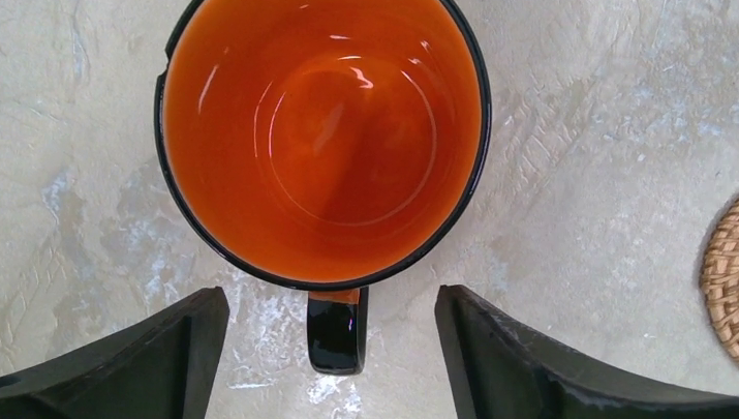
<question>What distance is the point at [175, 111] from the camera at (centimetres)? Digits only.</question>
<answer>11.8</answer>
<question>I want the one farther from the camera, the point at [560, 396] or the point at [131, 220].</question>
<answer>point at [131, 220]</answer>
<question>How far off is the point at [702, 315] from whoever took this picture (centimetres)? Digits only.</question>
<answer>19.3</answer>
<question>More than 30 centimeters between the camera and the point at [531, 173]? Answer yes or no.</question>
<answer>no</answer>
<question>Estimate depth: the point at [34, 94]. [centimetres] Digits only.</question>
<answer>22.0</answer>
<question>How far away from the viewer does the point at [262, 330] sit (centimetres)? Digits only.</question>
<answer>21.3</answer>
